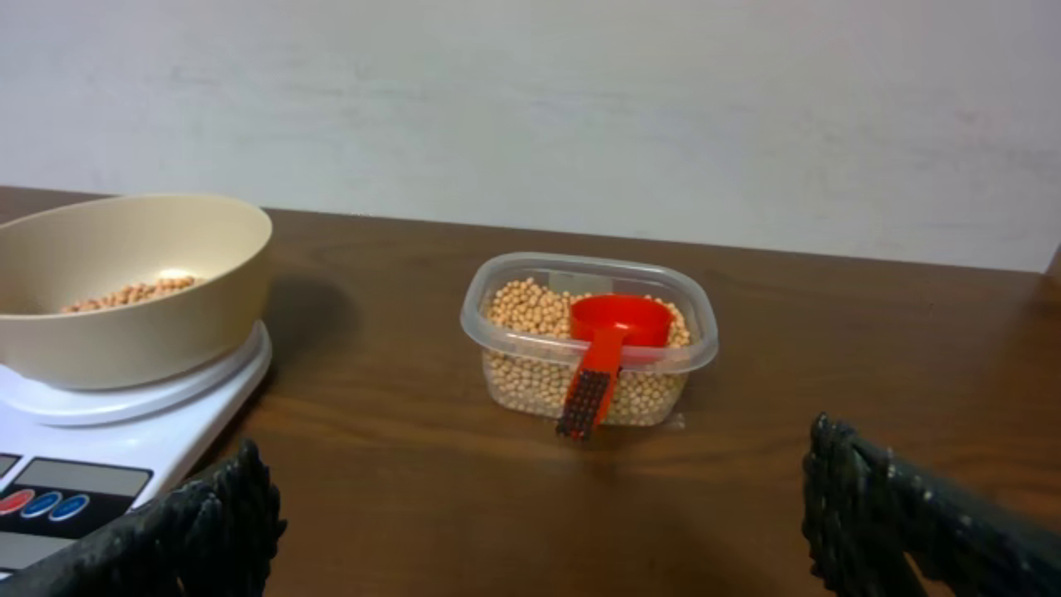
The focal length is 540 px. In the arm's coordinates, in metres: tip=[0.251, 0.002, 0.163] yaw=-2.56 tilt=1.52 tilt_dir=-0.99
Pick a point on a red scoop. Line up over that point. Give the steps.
Red scoop: at (617, 320)
Going straight down, the gripper lands: below the picture
Offset right in the picture ≈ 0.065 m
Offset up in the picture ≈ 0.241 m
Picture right, in the arm's axes = (cos(yaw), sin(yaw)) = (cos(-2.56), sin(-2.56)) = (-0.836, -0.549)
Picture up, in the arm's axes = (-sin(yaw), cos(yaw)) = (0.549, -0.836)
Move = offset right × picture right + offset up × picture up = 0.065 × (-0.836, -0.549) + 0.241 × (0.549, -0.836) = (0.078, -0.237) m
Target = tip + move = (0.251, 0.002) + (0.078, -0.237) = (0.329, -0.235) m
Length of the move = √(0.078² + (-0.237)²) = 0.250 m
Lined up before the move (within 0.02 m)? 0.250 ≥ 0.02, so no
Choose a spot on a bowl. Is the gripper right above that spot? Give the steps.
Bowl: at (90, 247)
Going straight down, the gripper lands: below the picture
Offset right in the picture ≈ -0.298 m
Offset up in the picture ≈ 0.271 m
Picture right, in the arm's axes = (cos(yaw), sin(yaw)) = (cos(-2.56), sin(-2.56)) = (-0.836, -0.549)
Picture up, in the arm's axes = (-sin(yaw), cos(yaw)) = (0.549, -0.836)
Move = offset right × picture right + offset up × picture up = -0.298 × (-0.836, -0.549) + 0.271 × (0.549, -0.836) = (0.398, -0.063) m
Target = tip + move = (0.251, 0.002) + (0.398, -0.063) = (0.649, -0.061) m
Length of the move = √(0.398² + (-0.063)²) = 0.403 m
Lined up (within 0.02 m)? 0.403 ≥ 0.02, so no
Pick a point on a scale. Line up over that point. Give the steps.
Scale: at (101, 446)
Going straight down, the gripper lands: below the picture
Offset right in the picture ≈ -0.220 m
Offset up in the picture ≈ 0.146 m
Picture right, in the arm's axes = (cos(yaw), sin(yaw)) = (cos(-2.56), sin(-2.56)) = (-0.836, -0.549)
Picture up, in the arm's axes = (-sin(yaw), cos(yaw)) = (0.549, -0.836)
Move = offset right × picture right + offset up × picture up = -0.220 × (-0.836, -0.549) + 0.146 × (0.549, -0.836) = (0.264, -0.001) m
Target = tip + move = (0.251, 0.002) + (0.264, -0.001) = (0.515, 0.001) m
Length of the move = √(0.264² + (-0.001)²) = 0.264 m
Lined up before the move (within 0.02 m)? 0.264 ≥ 0.02, so no
